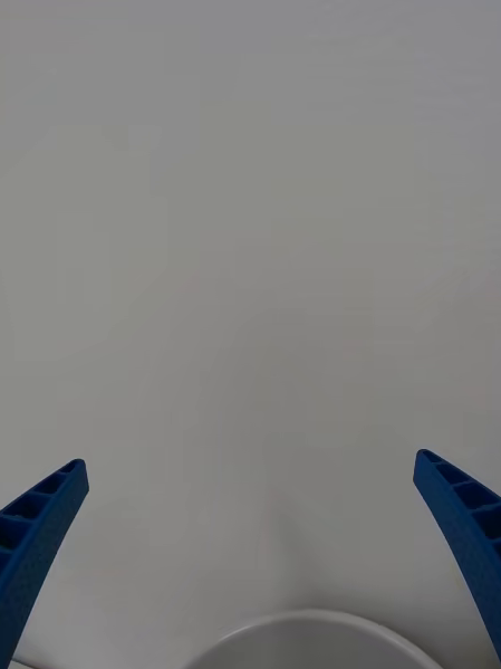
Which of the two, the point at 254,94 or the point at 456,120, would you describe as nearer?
the point at 456,120

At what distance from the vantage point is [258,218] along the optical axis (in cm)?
24.5

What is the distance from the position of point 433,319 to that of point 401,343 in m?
0.02

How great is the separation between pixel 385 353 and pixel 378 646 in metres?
0.16

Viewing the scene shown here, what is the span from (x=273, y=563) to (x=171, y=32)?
330 mm

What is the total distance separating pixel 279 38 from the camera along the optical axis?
0.770ft

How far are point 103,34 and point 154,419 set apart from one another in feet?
0.81

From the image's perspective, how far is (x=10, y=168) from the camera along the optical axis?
1.040 ft

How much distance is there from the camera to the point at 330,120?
22.7 centimetres

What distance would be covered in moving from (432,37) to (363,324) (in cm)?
14.1

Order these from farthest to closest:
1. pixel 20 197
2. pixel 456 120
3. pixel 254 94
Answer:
pixel 20 197 > pixel 254 94 > pixel 456 120

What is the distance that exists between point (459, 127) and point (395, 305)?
0.293 feet

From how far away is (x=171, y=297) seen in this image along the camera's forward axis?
274 mm

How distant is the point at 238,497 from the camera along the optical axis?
27.5cm

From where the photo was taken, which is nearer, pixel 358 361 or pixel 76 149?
pixel 358 361

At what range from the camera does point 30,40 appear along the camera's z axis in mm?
296

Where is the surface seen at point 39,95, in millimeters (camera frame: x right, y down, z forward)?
(-144, -163, 299)

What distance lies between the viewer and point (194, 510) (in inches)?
11.45

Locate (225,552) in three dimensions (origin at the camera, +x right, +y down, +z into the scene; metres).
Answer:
(-0.016, 0.145, 0.288)

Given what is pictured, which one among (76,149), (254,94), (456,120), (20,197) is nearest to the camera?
(456,120)

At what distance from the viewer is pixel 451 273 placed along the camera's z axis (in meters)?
0.21

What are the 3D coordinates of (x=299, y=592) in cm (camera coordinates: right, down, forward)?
(3.1, 16.2, 27.1)

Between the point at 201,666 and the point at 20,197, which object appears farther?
the point at 20,197
